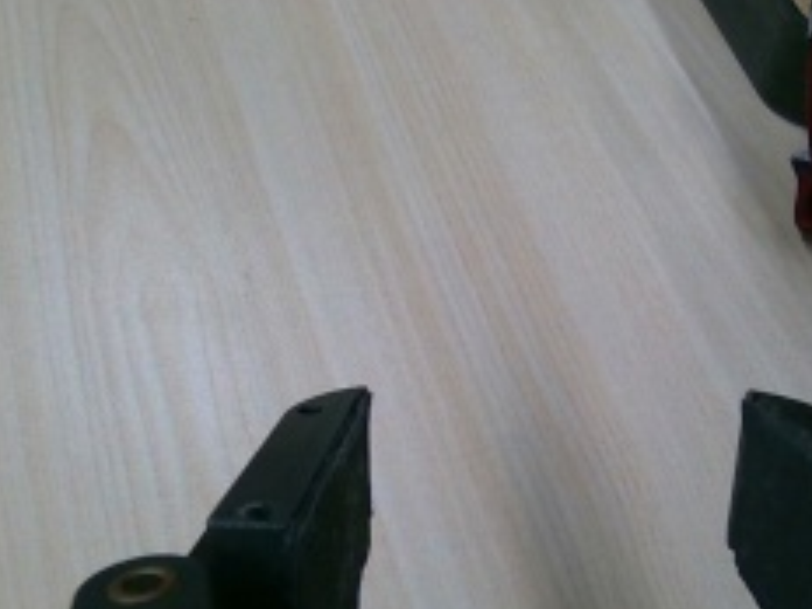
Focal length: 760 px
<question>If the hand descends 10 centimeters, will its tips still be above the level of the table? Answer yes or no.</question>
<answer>no</answer>
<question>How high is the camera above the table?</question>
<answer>17.0 centimeters</answer>
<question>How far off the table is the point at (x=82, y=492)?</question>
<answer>0.0 centimeters</answer>
